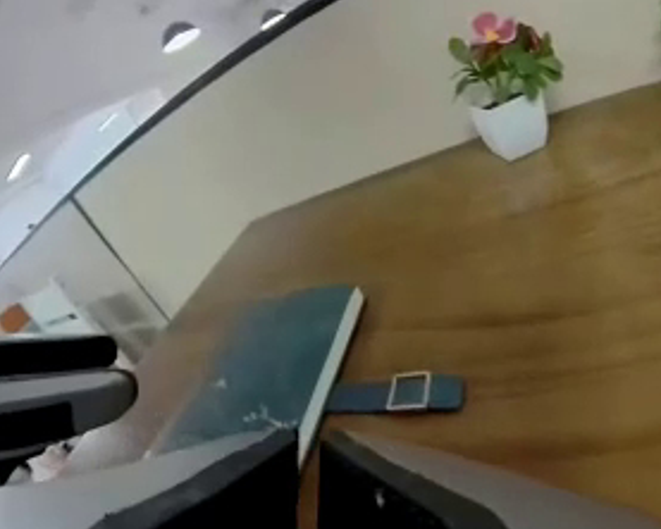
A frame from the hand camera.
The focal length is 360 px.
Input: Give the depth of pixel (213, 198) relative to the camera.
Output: 68.3 cm.
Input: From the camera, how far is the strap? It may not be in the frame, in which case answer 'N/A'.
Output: 20.8 cm.
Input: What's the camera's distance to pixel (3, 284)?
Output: 143.1 cm.
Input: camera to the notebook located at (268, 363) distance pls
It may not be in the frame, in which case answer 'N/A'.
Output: 28.0 cm.
